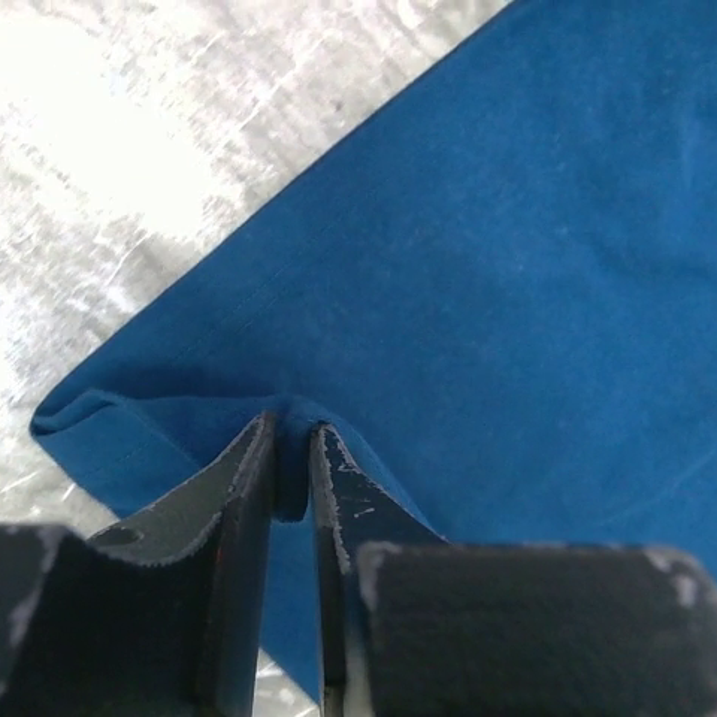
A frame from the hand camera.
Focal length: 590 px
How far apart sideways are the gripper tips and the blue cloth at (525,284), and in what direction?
Right by 0.086 m.
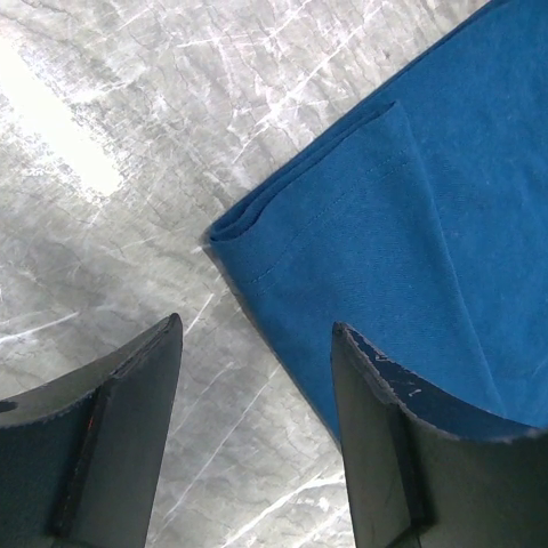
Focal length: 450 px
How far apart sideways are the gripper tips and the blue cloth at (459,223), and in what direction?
Right by 0.106 m.
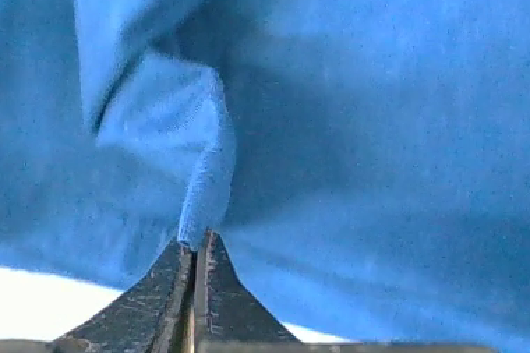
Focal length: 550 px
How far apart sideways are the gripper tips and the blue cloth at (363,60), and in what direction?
Right by 0.048 m.
